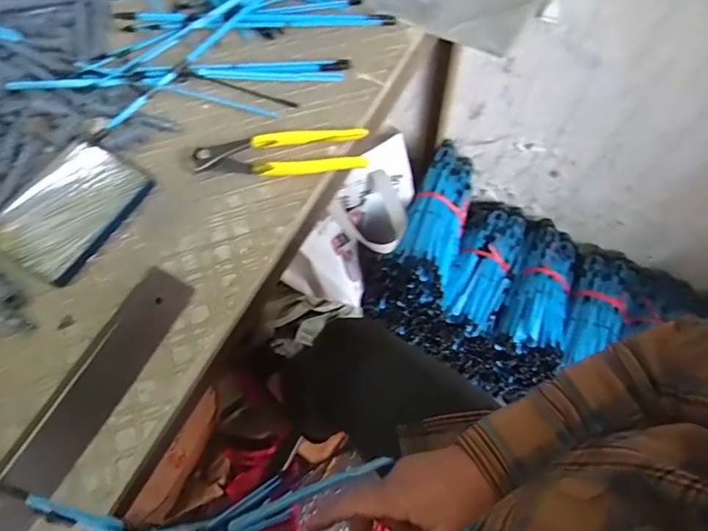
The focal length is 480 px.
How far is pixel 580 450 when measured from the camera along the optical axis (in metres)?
0.290

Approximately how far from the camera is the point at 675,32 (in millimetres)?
589

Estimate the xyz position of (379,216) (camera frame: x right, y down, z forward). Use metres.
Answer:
(0.047, -0.089, 0.890)

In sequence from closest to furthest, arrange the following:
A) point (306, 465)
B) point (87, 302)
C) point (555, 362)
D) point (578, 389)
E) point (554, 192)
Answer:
point (578, 389) < point (87, 302) < point (555, 362) < point (554, 192) < point (306, 465)

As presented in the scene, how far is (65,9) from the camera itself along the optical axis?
0.537m

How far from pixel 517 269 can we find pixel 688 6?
48.6cm

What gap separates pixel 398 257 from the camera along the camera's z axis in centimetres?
80.1

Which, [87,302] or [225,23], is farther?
[225,23]

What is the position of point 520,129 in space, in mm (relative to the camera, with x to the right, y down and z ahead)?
(293, -238, 839)

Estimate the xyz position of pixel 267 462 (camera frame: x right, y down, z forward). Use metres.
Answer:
(-0.175, 0.400, 0.979)

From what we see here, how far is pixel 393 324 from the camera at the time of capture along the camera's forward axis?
1.021m

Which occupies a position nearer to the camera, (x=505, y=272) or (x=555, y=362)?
(x=555, y=362)

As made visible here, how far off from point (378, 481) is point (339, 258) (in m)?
0.556

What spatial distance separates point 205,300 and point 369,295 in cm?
60.1

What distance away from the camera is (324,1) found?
21.24 inches

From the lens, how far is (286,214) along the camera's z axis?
44.4 cm

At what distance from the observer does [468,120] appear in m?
0.892

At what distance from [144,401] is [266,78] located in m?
0.331

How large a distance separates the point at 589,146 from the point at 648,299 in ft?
1.030

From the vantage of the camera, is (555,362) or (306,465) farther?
(306,465)

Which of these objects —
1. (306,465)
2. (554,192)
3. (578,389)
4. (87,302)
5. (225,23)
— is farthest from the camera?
(306,465)

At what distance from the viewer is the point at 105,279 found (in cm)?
42.7

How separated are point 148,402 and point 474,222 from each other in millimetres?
782
